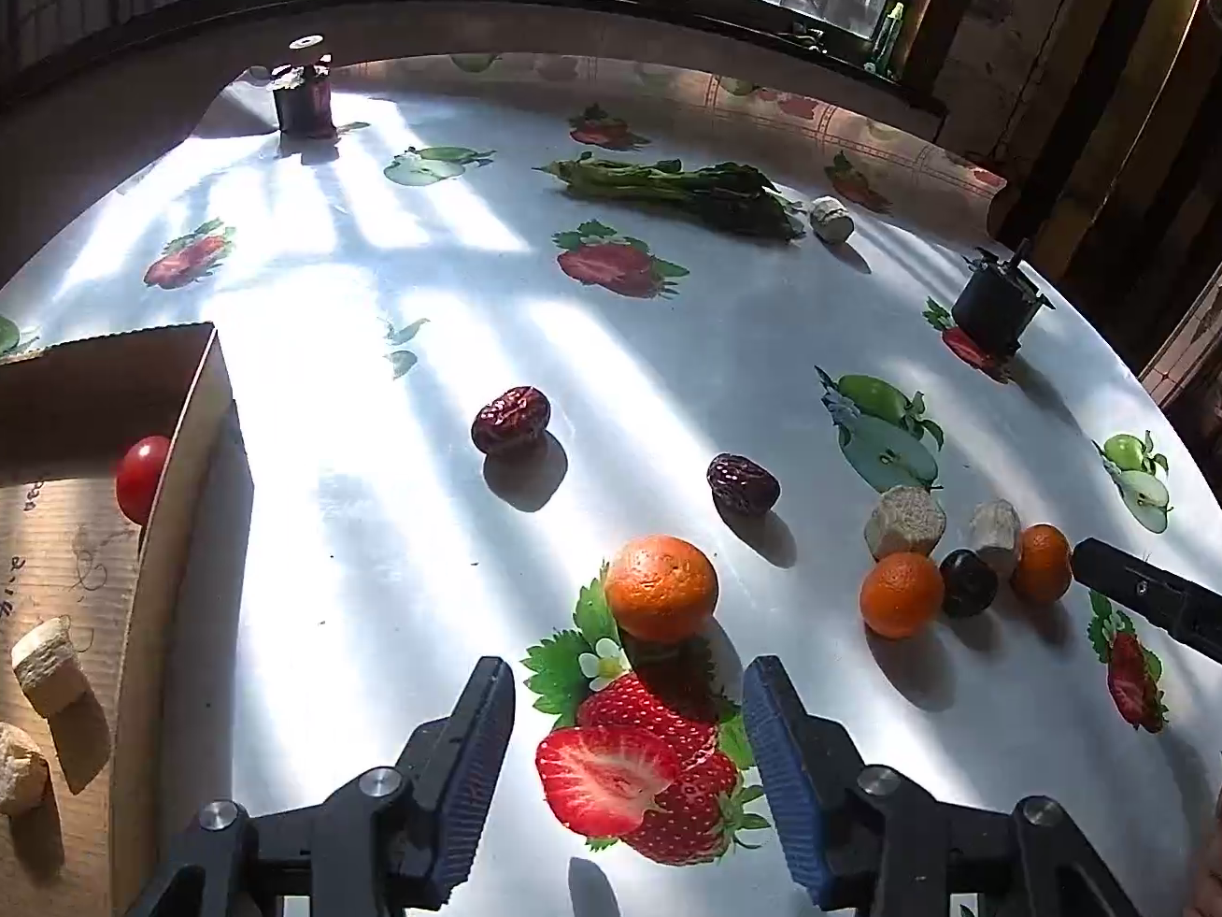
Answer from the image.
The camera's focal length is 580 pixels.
With left and right reversed by mistake, which of the tangerine at (x=660, y=584) or the cherry tomato at (x=142, y=466) would be picked as 'the one on the right'?
Answer:
The cherry tomato
If I want to set a napkin beside the tangerine at (x=660, y=584) on the side facing the cherry tomato at (x=142, y=466), which side of the tangerine at (x=660, y=584) is that in the image, right or left?
Answer:
Left
